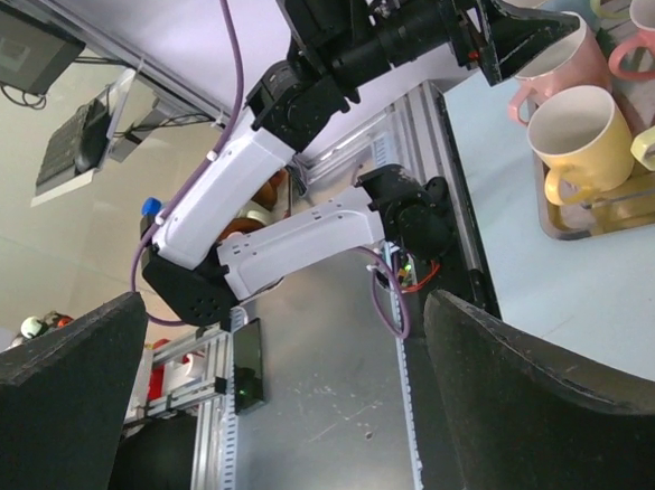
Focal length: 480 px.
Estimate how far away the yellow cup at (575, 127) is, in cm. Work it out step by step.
Real size ≈ 11.4 cm
Edge pixels: (563, 90), (597, 192)
Size in pixels = √((597 − 563)² + (192 − 90)²) = 108 px
Depth = focal length × real size / size in pixels = 480 × 11.4 / 108 = 50.7 cm
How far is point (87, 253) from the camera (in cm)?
141.2
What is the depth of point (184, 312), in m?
0.56
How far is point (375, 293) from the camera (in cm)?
70.7
